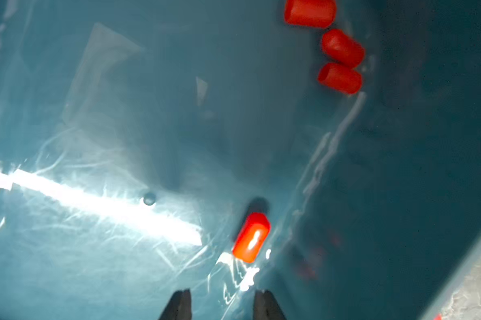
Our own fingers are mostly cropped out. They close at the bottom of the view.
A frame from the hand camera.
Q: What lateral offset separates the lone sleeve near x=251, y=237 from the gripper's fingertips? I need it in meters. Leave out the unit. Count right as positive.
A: +0.014
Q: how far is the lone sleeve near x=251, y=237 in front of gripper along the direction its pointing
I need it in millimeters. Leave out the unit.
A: 38
